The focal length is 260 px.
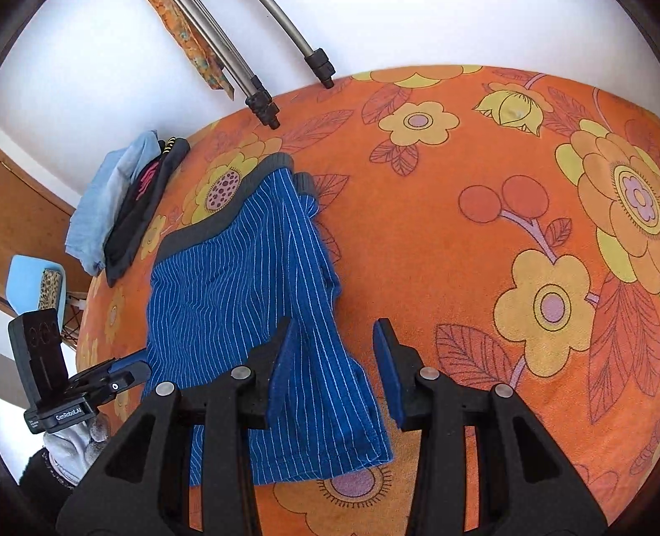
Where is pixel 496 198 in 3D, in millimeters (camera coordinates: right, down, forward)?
(106, -43, 134)

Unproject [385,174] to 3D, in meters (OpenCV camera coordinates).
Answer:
(0.040, -0.068, 0.176)

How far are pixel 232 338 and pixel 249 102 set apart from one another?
23.4 cm

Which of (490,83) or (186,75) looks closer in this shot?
(490,83)

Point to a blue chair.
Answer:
(31, 284)

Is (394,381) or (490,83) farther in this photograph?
(490,83)

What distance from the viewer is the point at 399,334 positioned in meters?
0.13

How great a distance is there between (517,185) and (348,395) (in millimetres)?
165

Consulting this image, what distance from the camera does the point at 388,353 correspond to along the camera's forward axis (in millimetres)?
91

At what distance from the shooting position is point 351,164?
19.4 cm

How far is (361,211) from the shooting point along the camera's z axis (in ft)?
0.56

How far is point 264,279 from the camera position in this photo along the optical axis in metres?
0.16

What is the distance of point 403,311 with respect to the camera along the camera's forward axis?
0.14 metres

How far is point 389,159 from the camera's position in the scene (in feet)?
0.59

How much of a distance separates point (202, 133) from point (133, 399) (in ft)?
1.47

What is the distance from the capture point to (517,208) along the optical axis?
12.6 cm

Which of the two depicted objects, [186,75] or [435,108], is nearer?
[435,108]

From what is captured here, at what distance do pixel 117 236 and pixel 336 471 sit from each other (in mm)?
413
